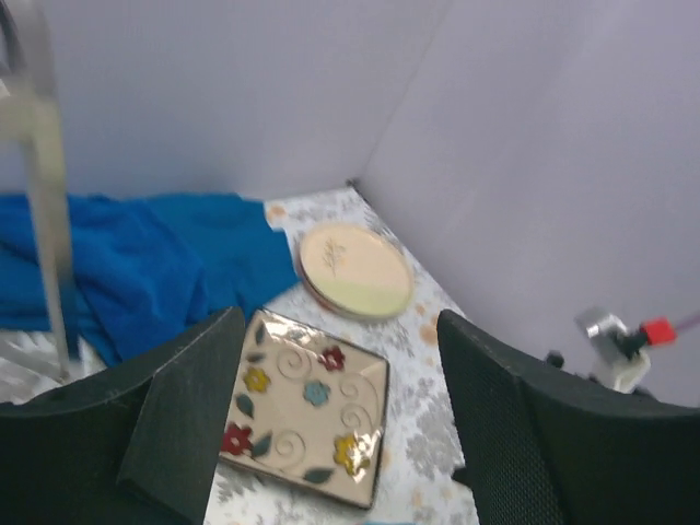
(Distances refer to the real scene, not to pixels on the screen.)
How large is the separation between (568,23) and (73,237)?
72.6 cm

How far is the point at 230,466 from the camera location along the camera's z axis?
46.5 cm

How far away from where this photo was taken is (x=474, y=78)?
0.73 meters

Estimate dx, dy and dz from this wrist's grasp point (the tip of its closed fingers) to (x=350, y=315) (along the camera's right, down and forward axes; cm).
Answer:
(1.6, 5.8, 51.7)

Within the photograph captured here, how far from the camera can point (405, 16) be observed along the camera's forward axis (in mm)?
698

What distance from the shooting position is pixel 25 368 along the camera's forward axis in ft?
1.48

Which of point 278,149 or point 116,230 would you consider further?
point 278,149

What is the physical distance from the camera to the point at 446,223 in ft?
2.72

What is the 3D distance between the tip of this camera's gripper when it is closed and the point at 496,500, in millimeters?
75

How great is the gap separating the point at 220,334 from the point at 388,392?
50.1cm

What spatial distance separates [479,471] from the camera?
0.10 metres

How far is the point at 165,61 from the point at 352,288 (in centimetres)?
41.0

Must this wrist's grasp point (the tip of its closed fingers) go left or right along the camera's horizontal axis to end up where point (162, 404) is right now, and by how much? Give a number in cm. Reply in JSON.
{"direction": "left", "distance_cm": 3.4}

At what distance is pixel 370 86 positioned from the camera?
30.31 inches

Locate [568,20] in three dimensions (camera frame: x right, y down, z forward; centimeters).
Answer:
(32.6, -35.4, 60.8)

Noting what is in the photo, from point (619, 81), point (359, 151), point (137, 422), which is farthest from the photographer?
point (359, 151)

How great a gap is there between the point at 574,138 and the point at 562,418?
0.69 metres

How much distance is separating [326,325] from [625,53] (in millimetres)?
557

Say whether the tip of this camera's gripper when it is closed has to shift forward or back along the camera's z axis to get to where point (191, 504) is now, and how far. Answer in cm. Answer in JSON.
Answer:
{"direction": "back", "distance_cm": 4.7}

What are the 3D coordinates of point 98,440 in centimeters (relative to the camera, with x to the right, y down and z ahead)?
(-3.6, 2.6, 6.4)

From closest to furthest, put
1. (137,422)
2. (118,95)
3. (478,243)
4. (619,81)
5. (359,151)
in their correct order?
1. (137,422)
2. (118,95)
3. (619,81)
4. (478,243)
5. (359,151)

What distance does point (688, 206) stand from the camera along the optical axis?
55.3cm

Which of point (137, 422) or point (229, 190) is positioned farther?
point (229, 190)

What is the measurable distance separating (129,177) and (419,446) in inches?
21.87

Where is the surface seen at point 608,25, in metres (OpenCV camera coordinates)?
(0.363, -0.327, 0.576)

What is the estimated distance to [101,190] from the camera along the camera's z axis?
605 millimetres
